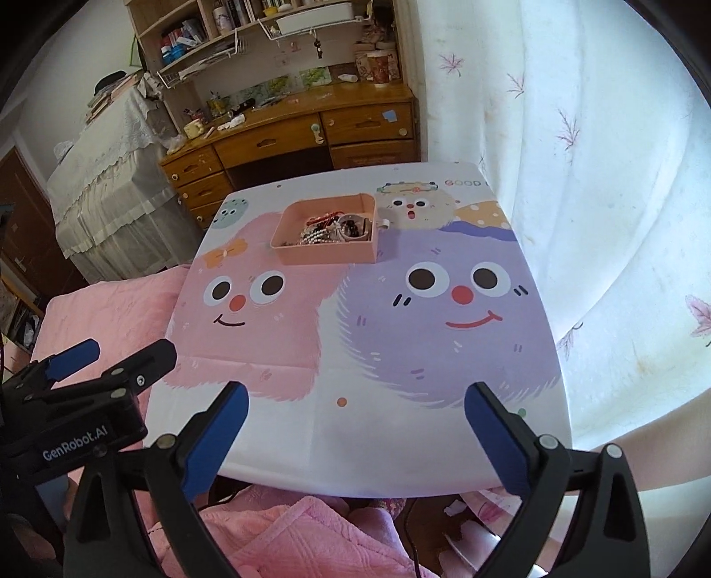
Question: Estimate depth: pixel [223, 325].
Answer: 423 mm

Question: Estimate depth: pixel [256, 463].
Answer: 298 mm

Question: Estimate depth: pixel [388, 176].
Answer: 567 mm

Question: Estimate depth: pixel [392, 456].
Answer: 282 mm

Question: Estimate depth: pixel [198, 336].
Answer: 419 mm

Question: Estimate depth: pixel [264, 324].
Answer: 408 mm

